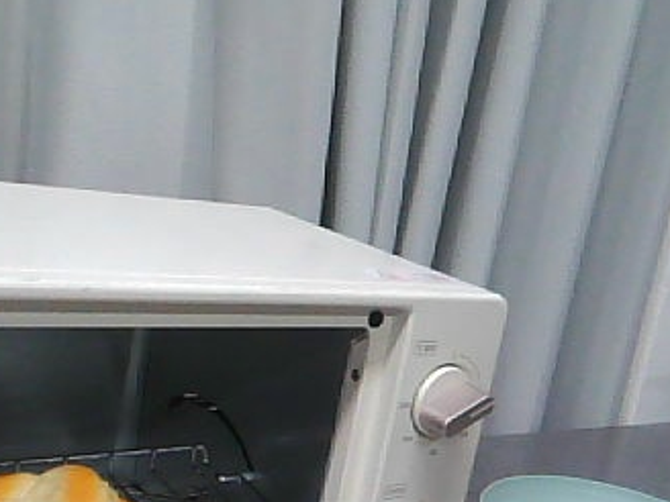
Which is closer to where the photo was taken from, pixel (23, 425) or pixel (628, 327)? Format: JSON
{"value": "pixel (23, 425)"}

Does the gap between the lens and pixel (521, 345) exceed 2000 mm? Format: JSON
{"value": false}

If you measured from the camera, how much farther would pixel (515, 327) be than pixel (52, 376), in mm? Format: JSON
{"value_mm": 345}

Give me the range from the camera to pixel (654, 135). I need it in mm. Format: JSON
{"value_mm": 916}

